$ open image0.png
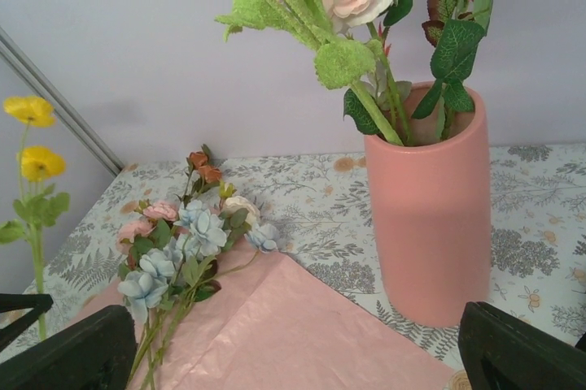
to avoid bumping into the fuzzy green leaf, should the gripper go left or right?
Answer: left
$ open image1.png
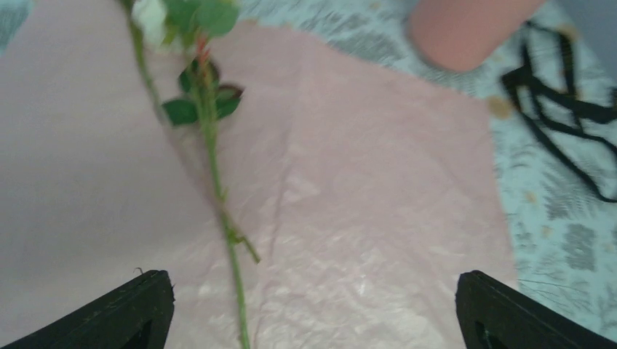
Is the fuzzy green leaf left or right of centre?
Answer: left
